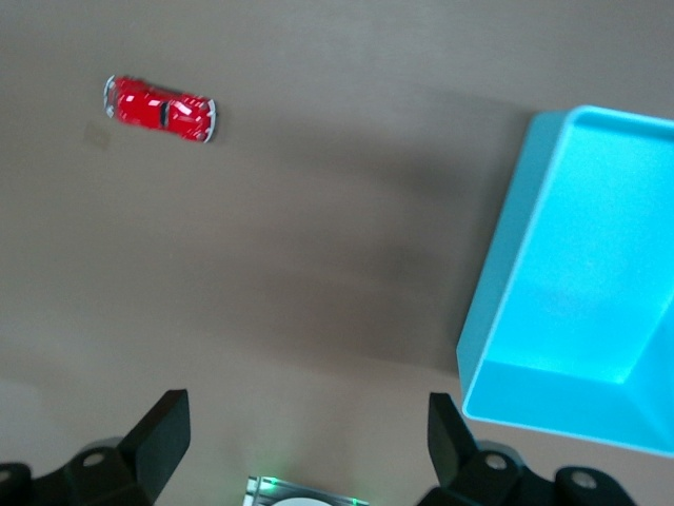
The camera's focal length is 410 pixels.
<question>Tell me how far the end effector's fingertips are from the toy at pixel [160, 108]. Round it.</question>
<answer>The toy at pixel [160, 108] lies roughly 36 cm from the fingertips.</answer>
